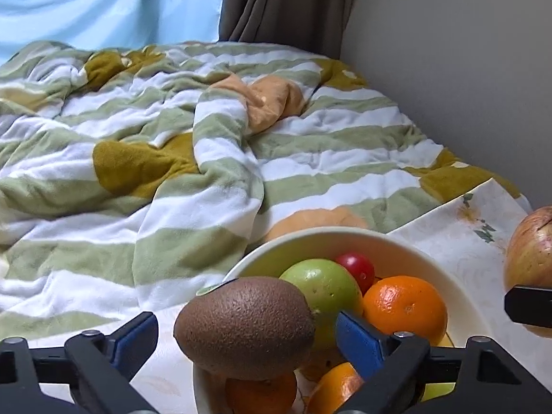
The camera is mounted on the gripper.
If a robot misplaced the cherry tomato near (359, 261) onto the kiwi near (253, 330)'s location, which direction in the image fixes it, left or right? Answer in JSON.
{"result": "right"}
Relative to the kiwi, does the cherry tomato near (359, 261) belong to the foreground or the background of the shot? Answer in JSON.
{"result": "the background"}
A scan reads the image's pixels row by row starting from the bottom. Which does it reach first, the kiwi or the cherry tomato near (359, 261)? Answer in JSON.
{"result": "the kiwi"}
In a depth map where nearer surfaces are rendered brighter, which of the kiwi or the cherry tomato near (359, 261) would appear darker? Answer in JSON.
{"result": "the cherry tomato"}
To widen the gap between the kiwi and the cherry tomato near (359, 261) by nudging only the cherry tomato near (359, 261), which side of the cherry tomato near (359, 261) do you touch, left or right, in the camera's view? Answer in JSON.
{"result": "left"}
